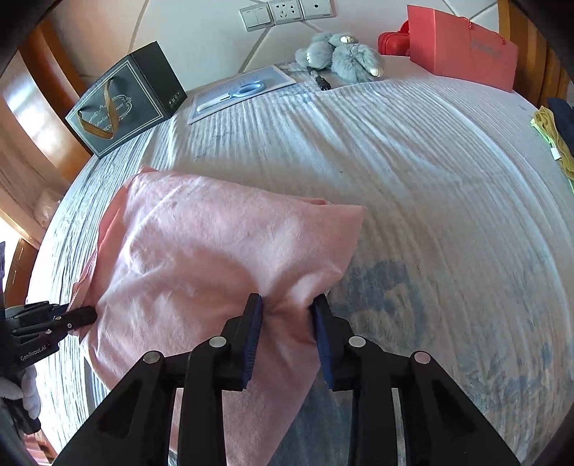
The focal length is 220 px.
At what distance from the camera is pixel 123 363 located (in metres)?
0.111

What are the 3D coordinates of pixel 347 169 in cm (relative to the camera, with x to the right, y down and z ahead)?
(5.2, -6.2, 17.2)

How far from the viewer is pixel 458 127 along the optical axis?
6.73 inches

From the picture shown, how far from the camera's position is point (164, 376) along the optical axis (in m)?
0.061

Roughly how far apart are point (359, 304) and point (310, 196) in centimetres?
8.8

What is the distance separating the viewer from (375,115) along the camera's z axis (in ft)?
0.667

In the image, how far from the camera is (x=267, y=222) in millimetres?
124

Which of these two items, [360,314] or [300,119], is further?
[300,119]

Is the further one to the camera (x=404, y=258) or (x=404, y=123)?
(x=404, y=123)

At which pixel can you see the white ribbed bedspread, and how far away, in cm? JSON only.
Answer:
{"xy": [413, 172], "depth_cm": 15.5}

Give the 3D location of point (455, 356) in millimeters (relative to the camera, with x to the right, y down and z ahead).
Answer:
(101, 67, 88)

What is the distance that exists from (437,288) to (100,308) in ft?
0.865

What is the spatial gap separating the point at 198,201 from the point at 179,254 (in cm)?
4.0

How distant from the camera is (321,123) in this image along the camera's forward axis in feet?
0.699

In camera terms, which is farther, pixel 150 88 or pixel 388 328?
pixel 150 88

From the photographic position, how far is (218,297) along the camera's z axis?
0.396ft

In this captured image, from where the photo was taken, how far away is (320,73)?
0.942ft

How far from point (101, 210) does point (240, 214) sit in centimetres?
30.0
